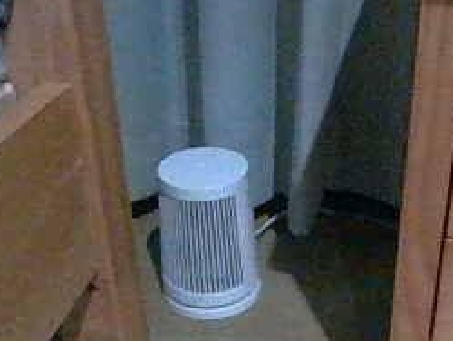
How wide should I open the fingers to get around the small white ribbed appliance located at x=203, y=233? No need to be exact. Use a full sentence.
Measured across, the small white ribbed appliance located at x=203, y=233 comes to 11 centimetres.
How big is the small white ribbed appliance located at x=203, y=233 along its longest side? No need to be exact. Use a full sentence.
Based on the photo, the length of the small white ribbed appliance located at x=203, y=233 is estimated at 22 centimetres.
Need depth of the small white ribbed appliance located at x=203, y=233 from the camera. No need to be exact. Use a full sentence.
Looking through the camera, the small white ribbed appliance located at x=203, y=233 is about 88 centimetres away.
